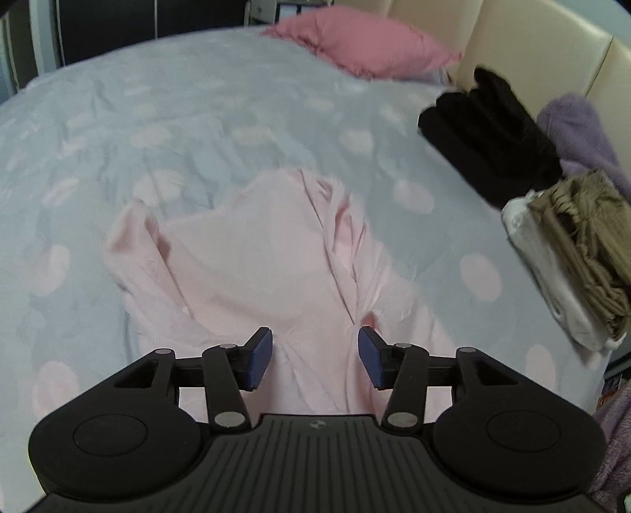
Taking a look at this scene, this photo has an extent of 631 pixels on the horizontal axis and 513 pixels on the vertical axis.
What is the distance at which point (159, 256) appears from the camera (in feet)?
0.773

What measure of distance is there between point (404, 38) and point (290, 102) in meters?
0.505

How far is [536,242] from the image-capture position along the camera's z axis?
12.87 inches

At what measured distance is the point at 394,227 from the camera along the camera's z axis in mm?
347

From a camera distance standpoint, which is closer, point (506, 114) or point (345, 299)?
point (345, 299)

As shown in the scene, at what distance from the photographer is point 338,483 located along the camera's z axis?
4.2 centimetres

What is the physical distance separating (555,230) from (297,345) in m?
0.335

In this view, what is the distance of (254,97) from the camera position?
1.637 ft

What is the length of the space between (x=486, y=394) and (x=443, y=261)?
0.956ft

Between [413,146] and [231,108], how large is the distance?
338 mm

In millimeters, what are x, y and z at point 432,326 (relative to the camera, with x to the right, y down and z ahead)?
(111, 65, 269)

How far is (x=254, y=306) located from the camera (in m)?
0.252

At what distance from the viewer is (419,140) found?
500 mm

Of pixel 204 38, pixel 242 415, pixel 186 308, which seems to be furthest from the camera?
pixel 204 38

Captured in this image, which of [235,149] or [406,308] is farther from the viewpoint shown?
[235,149]

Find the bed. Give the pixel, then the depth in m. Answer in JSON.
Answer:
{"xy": [197, 118], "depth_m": 0.426}

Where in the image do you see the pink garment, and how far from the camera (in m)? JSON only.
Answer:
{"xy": [276, 257], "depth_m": 0.288}

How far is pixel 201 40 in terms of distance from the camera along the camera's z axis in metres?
0.782

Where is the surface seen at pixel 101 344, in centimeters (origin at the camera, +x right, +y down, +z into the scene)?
(-19.4, 7.4, 19.7)
